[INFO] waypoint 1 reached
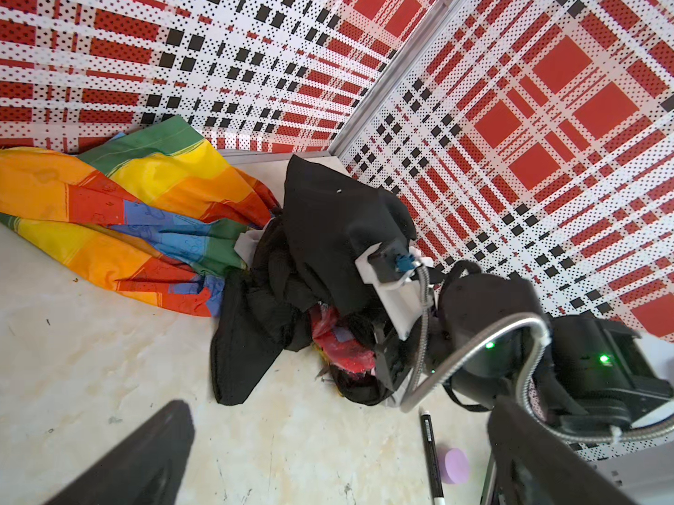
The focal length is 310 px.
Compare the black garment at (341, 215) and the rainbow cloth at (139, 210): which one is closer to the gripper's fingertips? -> black garment
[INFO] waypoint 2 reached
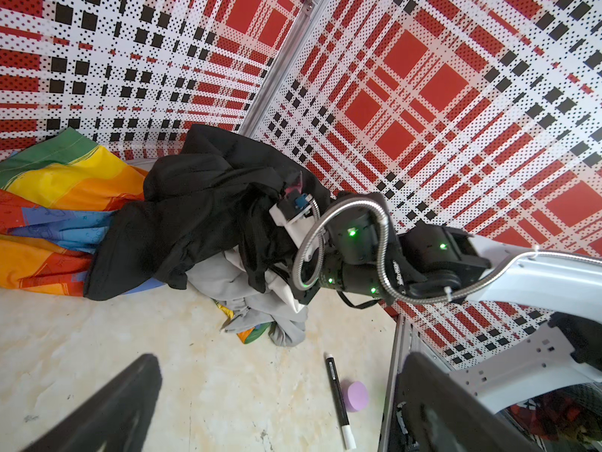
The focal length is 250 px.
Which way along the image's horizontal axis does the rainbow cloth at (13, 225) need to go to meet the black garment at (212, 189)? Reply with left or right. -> right
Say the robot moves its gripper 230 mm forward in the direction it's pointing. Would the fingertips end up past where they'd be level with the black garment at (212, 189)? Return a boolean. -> false
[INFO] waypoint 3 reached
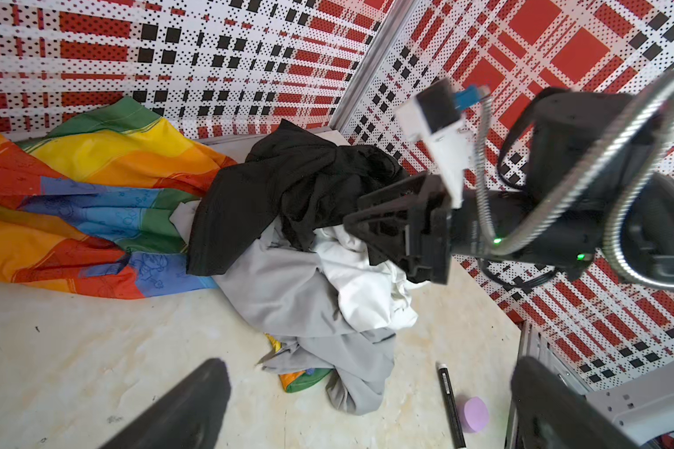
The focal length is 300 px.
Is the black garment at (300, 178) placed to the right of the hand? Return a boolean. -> false
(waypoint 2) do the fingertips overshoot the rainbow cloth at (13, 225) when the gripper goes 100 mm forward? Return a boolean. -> false
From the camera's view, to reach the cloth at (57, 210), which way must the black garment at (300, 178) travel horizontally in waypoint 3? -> left
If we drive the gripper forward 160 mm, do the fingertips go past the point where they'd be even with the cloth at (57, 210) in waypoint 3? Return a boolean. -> false
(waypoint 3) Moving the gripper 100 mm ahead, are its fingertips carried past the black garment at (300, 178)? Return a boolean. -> false
